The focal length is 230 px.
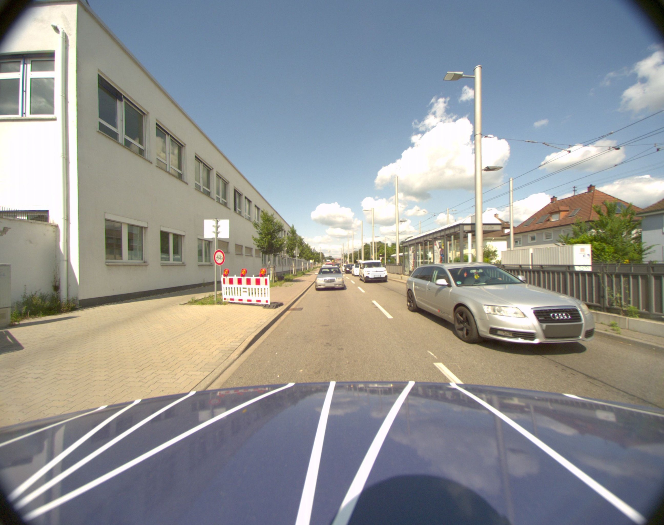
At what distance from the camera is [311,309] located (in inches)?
344

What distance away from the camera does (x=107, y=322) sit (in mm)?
6381

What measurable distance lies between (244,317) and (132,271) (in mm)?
6208

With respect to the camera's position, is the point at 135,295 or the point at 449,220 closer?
the point at 135,295

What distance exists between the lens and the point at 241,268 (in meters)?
21.7

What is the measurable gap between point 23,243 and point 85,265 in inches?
54.2

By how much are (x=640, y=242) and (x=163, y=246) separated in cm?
4227

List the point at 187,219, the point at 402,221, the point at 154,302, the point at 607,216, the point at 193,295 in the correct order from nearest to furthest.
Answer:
the point at 154,302 → the point at 193,295 → the point at 187,219 → the point at 402,221 → the point at 607,216

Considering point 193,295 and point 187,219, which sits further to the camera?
point 187,219

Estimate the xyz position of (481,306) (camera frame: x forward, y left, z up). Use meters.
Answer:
(4.24, -2.70, -0.76)

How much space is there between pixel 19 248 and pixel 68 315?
221 cm

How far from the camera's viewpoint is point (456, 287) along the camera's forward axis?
6286 mm

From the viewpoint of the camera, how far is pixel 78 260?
7.50 m

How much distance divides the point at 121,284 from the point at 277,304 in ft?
19.8

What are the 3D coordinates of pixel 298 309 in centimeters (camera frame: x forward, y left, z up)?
(902, 136, -169)

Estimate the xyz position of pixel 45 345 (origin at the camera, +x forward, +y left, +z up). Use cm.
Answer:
(462, 570, -159)

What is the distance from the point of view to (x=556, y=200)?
123 ft

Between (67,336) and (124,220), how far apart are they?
5.72 meters

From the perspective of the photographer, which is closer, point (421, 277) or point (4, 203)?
point (421, 277)

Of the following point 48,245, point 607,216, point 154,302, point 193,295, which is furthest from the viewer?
point 607,216

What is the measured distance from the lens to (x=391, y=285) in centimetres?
1609

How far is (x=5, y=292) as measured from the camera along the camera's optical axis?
5255 millimetres

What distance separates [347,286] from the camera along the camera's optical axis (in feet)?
54.9
